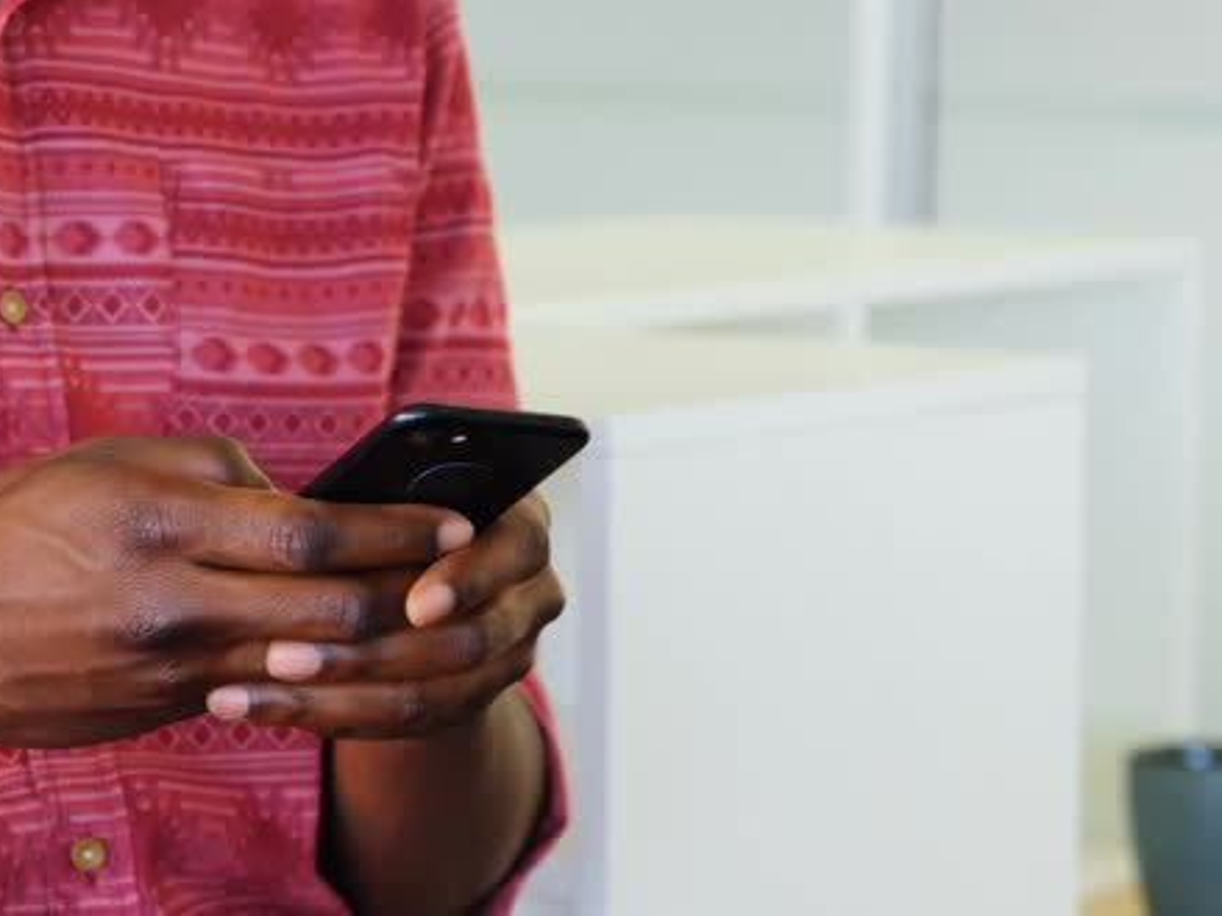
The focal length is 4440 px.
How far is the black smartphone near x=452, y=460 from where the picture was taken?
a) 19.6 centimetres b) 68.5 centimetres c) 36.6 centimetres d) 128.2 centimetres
d) 128.2 centimetres
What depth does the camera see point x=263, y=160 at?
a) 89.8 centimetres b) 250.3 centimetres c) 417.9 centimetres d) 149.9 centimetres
d) 149.9 centimetres
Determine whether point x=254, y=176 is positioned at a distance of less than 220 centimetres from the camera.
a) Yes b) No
a) Yes
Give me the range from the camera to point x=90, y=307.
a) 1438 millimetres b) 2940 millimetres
a) 1438 millimetres
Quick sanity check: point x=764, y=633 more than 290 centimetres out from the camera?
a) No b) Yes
a) No
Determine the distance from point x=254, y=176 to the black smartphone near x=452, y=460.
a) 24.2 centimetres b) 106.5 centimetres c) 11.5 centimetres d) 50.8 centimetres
a) 24.2 centimetres
